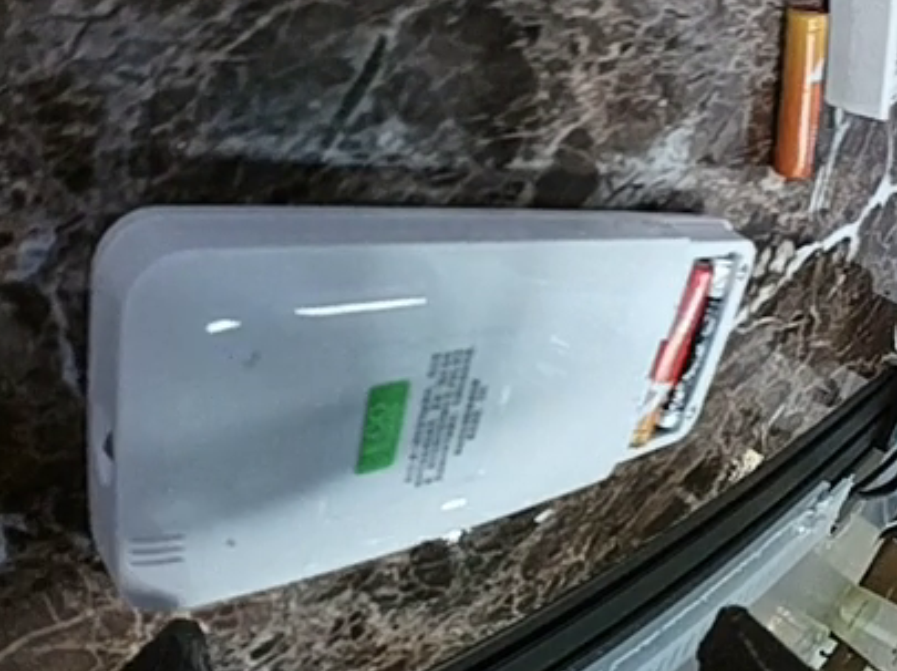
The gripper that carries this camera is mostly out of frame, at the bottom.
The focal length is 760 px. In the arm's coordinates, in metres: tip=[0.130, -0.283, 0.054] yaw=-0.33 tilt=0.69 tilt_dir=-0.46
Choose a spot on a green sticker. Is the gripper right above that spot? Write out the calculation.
Green sticker: at (384, 419)
Spot straight below the gripper: (355, 551)
Error right in the image ≈ 0.007 m
Error up in the image ≈ 0.023 m
Image right, in the arm's axes = (cos(yaw), sin(yaw)) = (cos(-0.33), sin(-0.33)) = (0.946, -0.324)
Image up, in the arm's axes = (-sin(yaw), cos(yaw)) = (0.324, 0.946)
Move = error right · image right + error up · image up = 0.007 · (0.946, -0.324) + 0.023 · (0.324, 0.946) = (0.014, 0.019) m
New position = tip + move = (0.130, -0.283) + (0.014, 0.019) = (0.144, -0.264) m
Distance to move = √(0.014² + 0.019²) = 0.024 m
Lined up (within 0.02 m)? 0.024 ≥ 0.02, so no
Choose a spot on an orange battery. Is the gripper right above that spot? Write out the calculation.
Orange battery: at (807, 25)
Spot straight below the gripper: (355, 551)
Error right in the image ≈ 0.133 m
Error up in the image ≈ 0.062 m
Image right, in the arm's axes = (cos(yaw), sin(yaw)) = (cos(-0.33), sin(-0.33)) = (0.946, -0.324)
Image up, in the arm's axes = (-sin(yaw), cos(yaw)) = (0.324, 0.946)
Move = error right · image right + error up · image up = 0.133 · (0.946, -0.324) + 0.062 · (0.324, 0.946) = (0.146, 0.016) m
New position = tip + move = (0.130, -0.283) + (0.146, 0.016) = (0.276, -0.267) m
Distance to move = √(0.146² + 0.016²) = 0.147 m
Lined up (within 0.02 m)? 0.147 ≥ 0.02, so no
